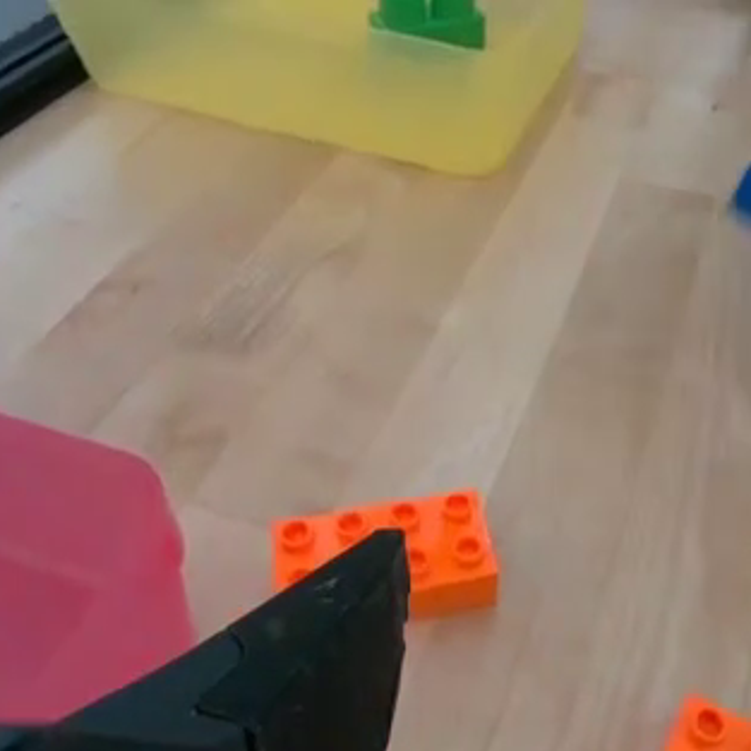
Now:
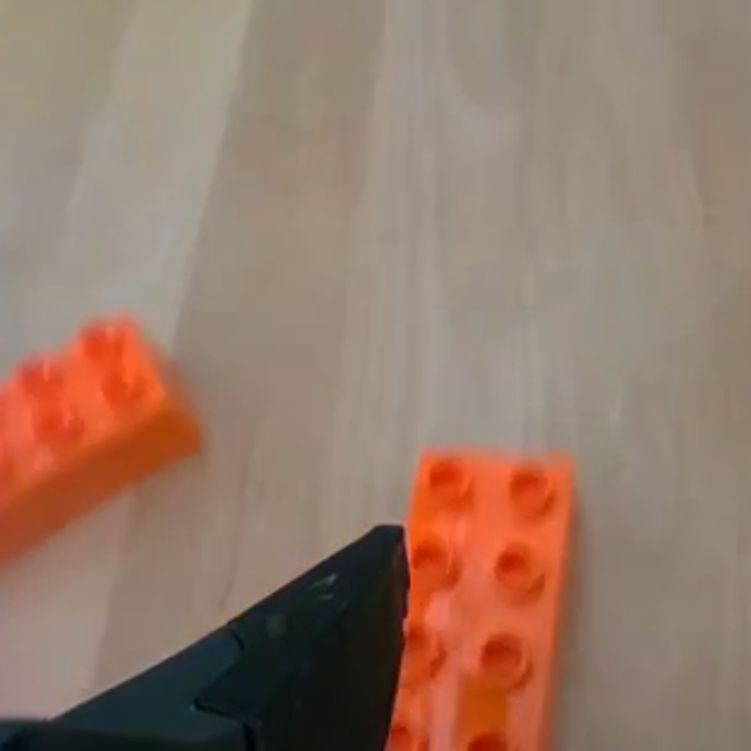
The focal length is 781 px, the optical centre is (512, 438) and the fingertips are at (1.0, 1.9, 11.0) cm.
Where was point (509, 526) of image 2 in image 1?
out of view
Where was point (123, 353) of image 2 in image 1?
[470, 520]
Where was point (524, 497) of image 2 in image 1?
out of view
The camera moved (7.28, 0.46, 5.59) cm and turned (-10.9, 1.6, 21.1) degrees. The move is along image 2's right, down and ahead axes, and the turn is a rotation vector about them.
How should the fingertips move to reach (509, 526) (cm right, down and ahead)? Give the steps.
In image 1: out of view, so can't triangulate
Depth ≈ 14.7 cm
Right of the camera = (x − centre x) × depth / focal length = (509 − 512) × 14.7 / 781 = -0.1 cm
Down from the camera = (y − centre y) × depth / focal length = (526 − 438) × 14.7 / 781 = 1.7 cm
Offset = (right, down, depth) − fingertips = (-0.1, 1.7, 14.7) − (1.0, 1.9, 11.0) = (-1.1, -0.2, 3.7) cm
Would the fingertips close on that exact spot? no
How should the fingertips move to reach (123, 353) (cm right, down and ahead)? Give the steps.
In image 1: (470, 520)
Lens distortion: small
Corrected for the turn = (470, 520) rotated by (10.9, -1.6, -21.1) degrees = (454, 388)
Shift in x = 454 − 123 = 331 px
Pixels from centre = 454 − 512 = -58 px
Depth = (focal length × move right − pixels from centre × move ahead) / shift = (781 × 7.28 − (-58) × 5.59) / 331 = (5685.68 − (-324.22)) / 331 = 6009.9 / 331 = 18.2 cm
Right of the camera = (x − centre x) × depth / focal length = (123 − 512) × 18.2 / 781 = -9.1 cm
Down from the camera = (y − centre y) × depth / focal length = (353 − 438) × 18.2 / 781 = -2.0 cm
Offset = (right, down, depth) − fingertips = (-9.1, -2.0, 18.2) − (1.0, 1.9, 11.0) = (-10.1, -3.9, 7.2) cm
Would the fingertips close on that exact spot? no
